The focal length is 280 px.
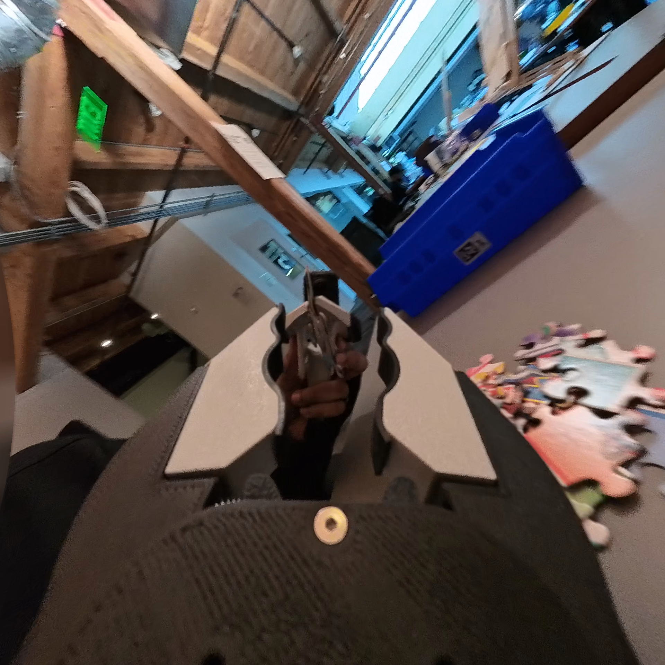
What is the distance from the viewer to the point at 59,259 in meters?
3.237

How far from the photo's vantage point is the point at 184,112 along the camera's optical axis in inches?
64.54

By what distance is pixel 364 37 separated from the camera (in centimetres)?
461.4

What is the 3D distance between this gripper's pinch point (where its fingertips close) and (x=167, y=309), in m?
5.532

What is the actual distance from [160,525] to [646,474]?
7.25 inches

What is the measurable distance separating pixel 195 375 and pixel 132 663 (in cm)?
6.2

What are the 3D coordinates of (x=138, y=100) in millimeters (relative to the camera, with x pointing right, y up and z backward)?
(-2020, 2412, -2897)

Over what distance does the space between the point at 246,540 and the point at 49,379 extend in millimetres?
5446

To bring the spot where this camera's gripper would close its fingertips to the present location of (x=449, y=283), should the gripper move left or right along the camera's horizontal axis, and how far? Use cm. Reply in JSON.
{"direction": "right", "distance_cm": 17.6}

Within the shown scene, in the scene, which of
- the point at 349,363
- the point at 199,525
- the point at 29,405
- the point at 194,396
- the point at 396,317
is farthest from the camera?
the point at 29,405

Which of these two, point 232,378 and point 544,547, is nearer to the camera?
point 544,547

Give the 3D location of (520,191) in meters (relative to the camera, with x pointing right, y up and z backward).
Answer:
(0.231, 0.174, -0.344)

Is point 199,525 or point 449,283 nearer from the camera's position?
point 199,525

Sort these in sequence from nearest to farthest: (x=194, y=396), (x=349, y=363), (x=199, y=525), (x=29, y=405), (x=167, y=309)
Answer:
(x=199, y=525), (x=194, y=396), (x=349, y=363), (x=29, y=405), (x=167, y=309)

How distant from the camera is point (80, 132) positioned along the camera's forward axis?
218.5 centimetres

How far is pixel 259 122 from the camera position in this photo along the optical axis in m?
4.754

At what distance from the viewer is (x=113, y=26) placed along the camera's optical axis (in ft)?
5.084

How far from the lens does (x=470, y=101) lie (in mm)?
4379

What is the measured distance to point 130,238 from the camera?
394.2 centimetres

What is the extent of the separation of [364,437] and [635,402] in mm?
232

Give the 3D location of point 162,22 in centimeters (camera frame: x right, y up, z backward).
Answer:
(-100.1, 183.0, -164.8)

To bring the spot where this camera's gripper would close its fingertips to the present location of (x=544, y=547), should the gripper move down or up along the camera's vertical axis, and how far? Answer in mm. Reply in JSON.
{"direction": "down", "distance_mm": 53}

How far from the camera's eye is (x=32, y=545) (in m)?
0.281

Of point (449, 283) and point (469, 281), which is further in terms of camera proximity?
point (449, 283)

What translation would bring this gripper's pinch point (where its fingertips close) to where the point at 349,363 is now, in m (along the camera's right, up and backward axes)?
(0.016, -0.043, -0.111)

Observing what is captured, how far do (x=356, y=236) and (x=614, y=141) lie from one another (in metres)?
2.367

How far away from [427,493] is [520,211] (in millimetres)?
410
